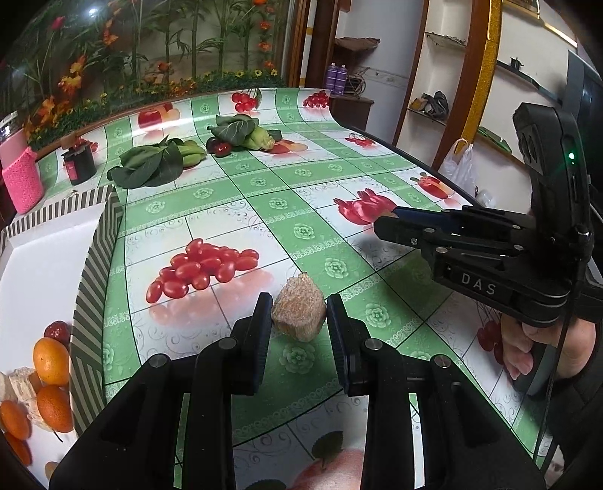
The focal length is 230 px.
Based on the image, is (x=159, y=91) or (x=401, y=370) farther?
(x=159, y=91)

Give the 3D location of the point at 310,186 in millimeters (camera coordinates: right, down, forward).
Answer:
(14, -71, 265)

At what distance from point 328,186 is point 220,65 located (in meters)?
1.097

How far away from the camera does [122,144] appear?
31.1 centimetres

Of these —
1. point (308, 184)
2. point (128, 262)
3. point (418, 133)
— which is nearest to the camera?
point (128, 262)

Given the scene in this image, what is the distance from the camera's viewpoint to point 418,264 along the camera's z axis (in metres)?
0.192

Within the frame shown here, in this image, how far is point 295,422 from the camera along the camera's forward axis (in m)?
0.096

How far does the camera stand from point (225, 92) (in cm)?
37.5

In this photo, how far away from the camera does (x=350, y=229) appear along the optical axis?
216mm

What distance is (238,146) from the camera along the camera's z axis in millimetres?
339

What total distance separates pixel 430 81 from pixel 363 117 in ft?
1.885

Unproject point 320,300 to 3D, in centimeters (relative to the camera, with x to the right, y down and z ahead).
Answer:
(1.1, 2.6, 11.0)

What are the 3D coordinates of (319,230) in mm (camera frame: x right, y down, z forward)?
(19, -14, 208)

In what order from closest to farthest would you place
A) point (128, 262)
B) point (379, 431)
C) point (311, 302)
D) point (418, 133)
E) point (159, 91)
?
point (379, 431)
point (311, 302)
point (128, 262)
point (159, 91)
point (418, 133)

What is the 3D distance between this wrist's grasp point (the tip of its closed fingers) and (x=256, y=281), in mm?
43

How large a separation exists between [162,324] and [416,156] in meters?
1.412

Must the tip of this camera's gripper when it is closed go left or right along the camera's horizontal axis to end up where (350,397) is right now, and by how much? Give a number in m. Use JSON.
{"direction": "right", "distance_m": 0.029}

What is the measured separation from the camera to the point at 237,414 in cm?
9.5

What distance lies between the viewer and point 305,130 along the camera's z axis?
17.19 inches

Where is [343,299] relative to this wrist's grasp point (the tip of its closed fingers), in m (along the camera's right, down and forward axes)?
(0.032, 0.002, 0.028)

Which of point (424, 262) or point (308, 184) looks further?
point (308, 184)

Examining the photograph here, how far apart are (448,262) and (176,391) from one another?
141 millimetres

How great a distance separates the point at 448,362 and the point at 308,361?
0.267 feet

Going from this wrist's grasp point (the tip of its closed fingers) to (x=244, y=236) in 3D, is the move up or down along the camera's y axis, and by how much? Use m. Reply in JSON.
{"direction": "up", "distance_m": 0.044}

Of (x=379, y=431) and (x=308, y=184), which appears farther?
(x=308, y=184)

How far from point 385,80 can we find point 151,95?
4.415ft

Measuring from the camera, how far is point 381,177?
31.3 centimetres
